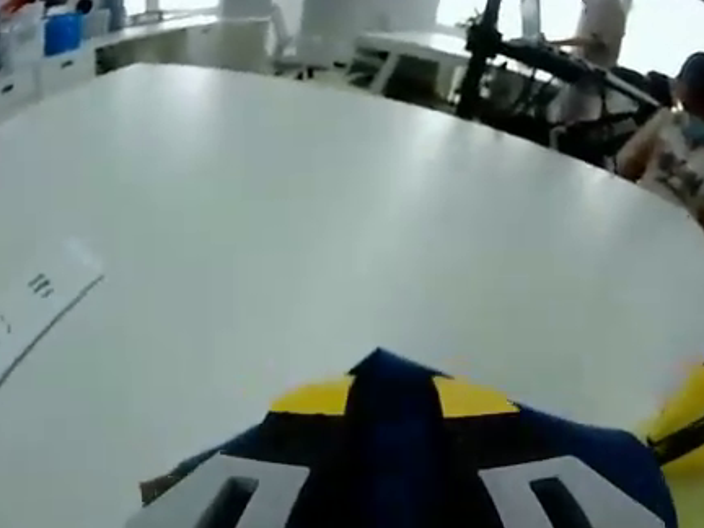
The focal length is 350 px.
Operator: How far apart are pixel 618,347 and the big white table at 344,209 in real space, point to point? Measure in centimetres.
Robot: 19.8cm
Operator: Is it the case that pixel 243,251 lies farther from the camera than the big white table at 344,209? Reply YES or NO.
Robot: NO
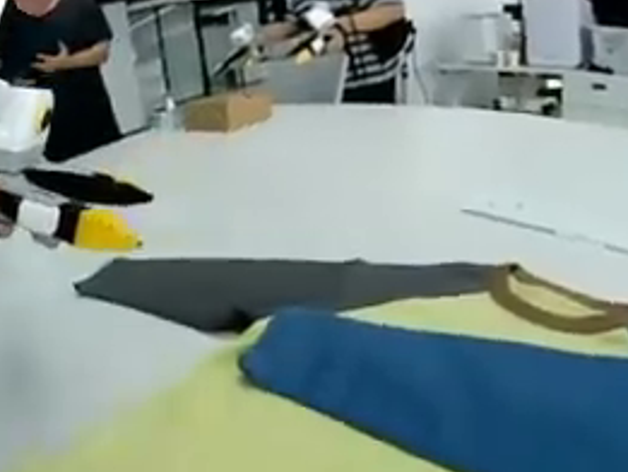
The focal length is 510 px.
Operator: How far apart are the cardboard box at 227,109 and pixel 602,453 in real space, point to point? Measure in centimetres.
Robot: 131.7cm
Operator: Is it the case that the cardboard box at 227,109 lies farther from the camera than the brown collar at 571,304? Reply YES or NO.
Robot: YES
